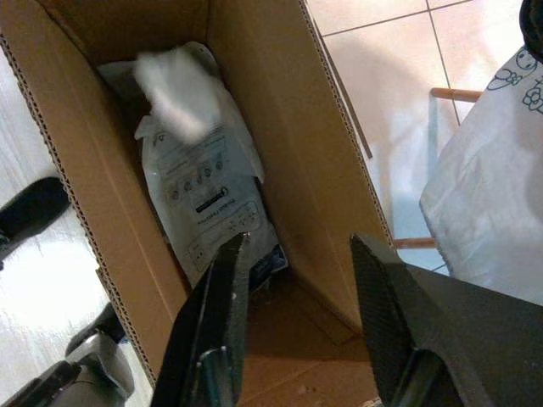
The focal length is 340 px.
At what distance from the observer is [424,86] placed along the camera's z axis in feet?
2.524

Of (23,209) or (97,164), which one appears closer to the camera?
(97,164)

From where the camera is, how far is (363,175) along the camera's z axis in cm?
25.4

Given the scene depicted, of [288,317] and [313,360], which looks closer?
[313,360]

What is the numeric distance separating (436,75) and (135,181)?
0.694 meters

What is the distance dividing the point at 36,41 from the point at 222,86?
0.251 meters

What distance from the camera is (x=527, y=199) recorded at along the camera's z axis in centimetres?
41.1

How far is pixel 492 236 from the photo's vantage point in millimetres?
459

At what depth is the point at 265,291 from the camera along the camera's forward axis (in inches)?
23.79

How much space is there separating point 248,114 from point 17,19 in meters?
0.267

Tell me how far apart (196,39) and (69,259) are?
413mm

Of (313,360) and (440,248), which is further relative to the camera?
(440,248)

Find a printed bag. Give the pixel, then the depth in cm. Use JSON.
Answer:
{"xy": [215, 209], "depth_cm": 53.0}

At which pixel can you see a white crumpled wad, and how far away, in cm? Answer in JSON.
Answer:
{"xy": [179, 89], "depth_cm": 44.8}

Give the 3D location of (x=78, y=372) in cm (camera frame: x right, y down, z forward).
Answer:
(-18.4, 16.5, 32.6)

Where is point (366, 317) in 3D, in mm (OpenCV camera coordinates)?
(25, 32, 91)

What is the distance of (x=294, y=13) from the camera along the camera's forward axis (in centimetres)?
24.9

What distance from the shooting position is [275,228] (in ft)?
1.973

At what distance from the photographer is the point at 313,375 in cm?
34.7
